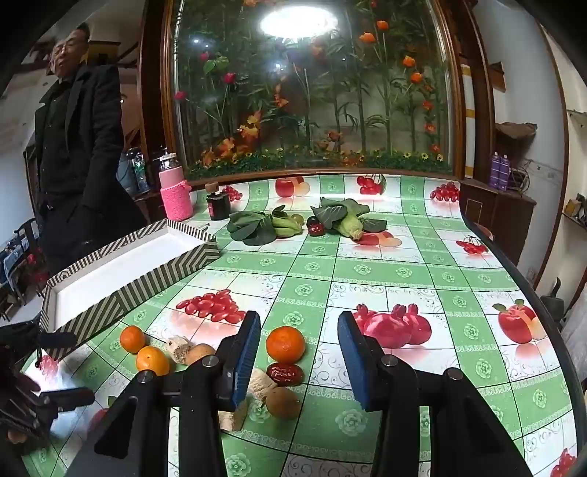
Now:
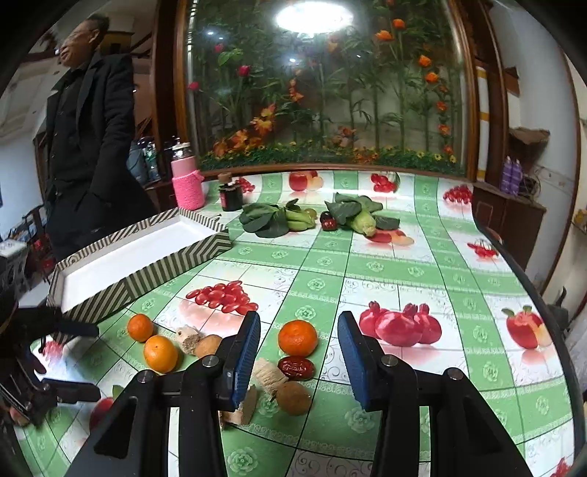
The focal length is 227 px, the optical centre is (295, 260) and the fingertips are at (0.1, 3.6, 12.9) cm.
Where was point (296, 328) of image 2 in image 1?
[283, 334]
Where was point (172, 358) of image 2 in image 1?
[164, 367]
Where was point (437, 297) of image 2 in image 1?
[426, 297]
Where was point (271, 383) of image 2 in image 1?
[260, 390]
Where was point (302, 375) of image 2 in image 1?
[291, 380]
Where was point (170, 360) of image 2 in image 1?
[163, 369]
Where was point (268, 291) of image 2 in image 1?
[256, 299]
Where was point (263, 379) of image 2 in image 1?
[252, 386]
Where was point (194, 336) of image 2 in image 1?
[185, 345]
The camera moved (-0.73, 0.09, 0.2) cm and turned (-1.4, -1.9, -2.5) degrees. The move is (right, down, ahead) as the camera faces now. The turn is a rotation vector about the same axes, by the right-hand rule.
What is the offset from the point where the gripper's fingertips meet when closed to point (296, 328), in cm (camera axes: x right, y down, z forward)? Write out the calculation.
In image 1: (283, 334)
Lens distortion: small
Without the rotation = (283, 334) rotated by (1.4, 1.9, 2.5) degrees = (288, 327)
Shift in x = 288 − 296 = -8 px, too small to triangulate
Depth ≈ 18.1 cm
Right of the camera ≈ 0.1 cm
Down from the camera ≈ 5.6 cm
From the fingertips = (right, down, depth) − fingertips = (0.1, 5.6, 18.1) − (0.1, 3.6, 12.9) = (0.0, 2.0, 5.2) cm
Between the fingers? no
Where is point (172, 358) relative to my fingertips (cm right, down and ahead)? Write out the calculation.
In image 1: (164, 367)
Lens distortion: too large to triangulate
Depth ≈ 16.1 cm
Right of the camera ≈ -10.6 cm
Down from the camera ≈ 8.4 cm
From the fingertips = (right, down, depth) − fingertips = (-10.6, 8.4, 16.1) − (0.1, 3.6, 12.9) = (-10.7, 4.8, 3.2) cm
Between the fingers? no
